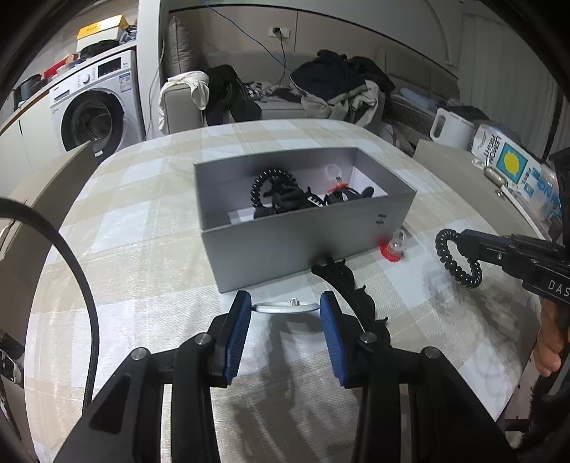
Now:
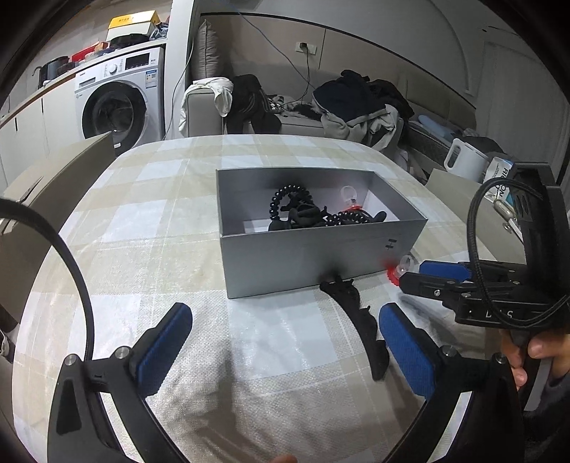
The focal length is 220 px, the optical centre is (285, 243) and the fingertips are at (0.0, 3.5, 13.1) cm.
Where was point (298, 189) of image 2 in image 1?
[279, 173]
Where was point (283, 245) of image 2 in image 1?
[269, 232]
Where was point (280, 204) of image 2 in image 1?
[262, 190]
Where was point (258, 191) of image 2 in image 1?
[240, 179]
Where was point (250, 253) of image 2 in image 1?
[236, 244]
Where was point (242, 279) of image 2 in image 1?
[231, 271]
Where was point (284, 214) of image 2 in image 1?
[268, 200]
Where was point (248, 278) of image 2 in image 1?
[237, 270]
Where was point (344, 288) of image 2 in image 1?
[336, 269]
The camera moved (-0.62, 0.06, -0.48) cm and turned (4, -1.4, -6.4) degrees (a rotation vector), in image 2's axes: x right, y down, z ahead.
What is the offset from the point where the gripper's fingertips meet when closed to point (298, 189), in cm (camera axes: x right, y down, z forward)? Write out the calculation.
Match in image 1: (279, 173)
Lens distortion: small
Corrected for the turn = (279, 173) rotated by (-4, 1.4, 6.4) degrees = (291, 190)
Shift in x = 291 − 298 = -7 px, too small to triangulate
Estimated depth ≈ 21.9 cm
Right of the camera ≈ 1.4 cm
Down from the camera ≈ -5.5 cm
Offset = (right, down, depth) − fingertips = (1.4, -5.5, 21.9) − (0.0, 3.5, 13.1) = (1.4, -9.0, 8.8) cm
Is that point where the fingertips would close? no
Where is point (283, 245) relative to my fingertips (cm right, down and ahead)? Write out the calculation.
Match in image 1: (269, 232)
Lens distortion: small
Corrected for the turn = (269, 232) rotated by (-4, 1.4, 6.4) degrees = (275, 246)
Shift in x = 275 − 283 = -8 px, too small to triangulate
Estimated depth ≈ 14.0 cm
Right of the camera = (x − centre x) × depth / focal length = (283 − 285) × 14.0 / 220 = -0.1 cm
Down from the camera = (y − centre y) × depth / focal length = (245 − 243) × 14.0 / 220 = 0.1 cm
Offset = (right, down, depth) − fingertips = (-0.1, 0.1, 14.0) − (0.0, 3.5, 13.1) = (-0.1, -3.4, 0.9) cm
Is that point where the fingertips would close? no
